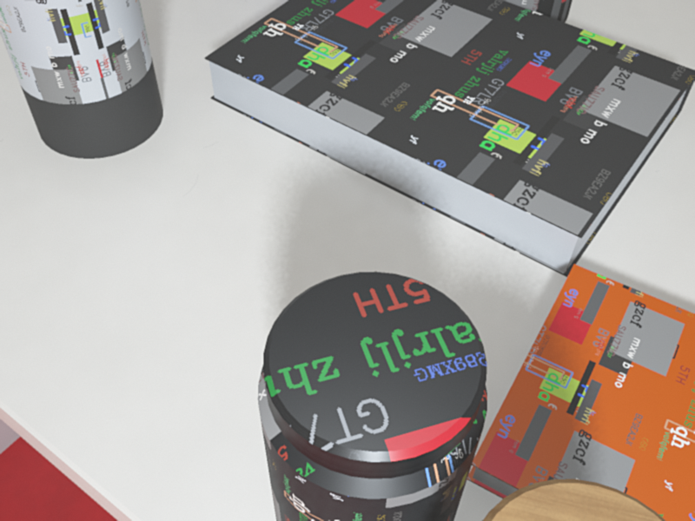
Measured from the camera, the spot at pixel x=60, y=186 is 42.6 cm away.
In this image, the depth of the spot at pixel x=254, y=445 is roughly 32.4 cm.
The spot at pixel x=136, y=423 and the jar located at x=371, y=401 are 15.6 cm apart.
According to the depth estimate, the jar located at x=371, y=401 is 21.5 cm from the camera.
